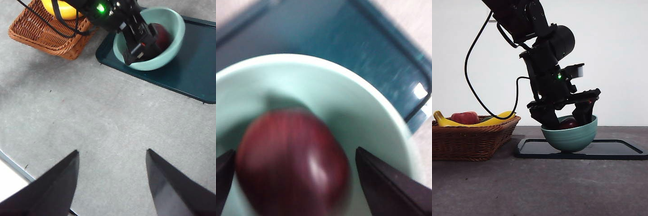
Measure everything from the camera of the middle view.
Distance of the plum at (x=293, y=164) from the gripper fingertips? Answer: about 1.1 inches
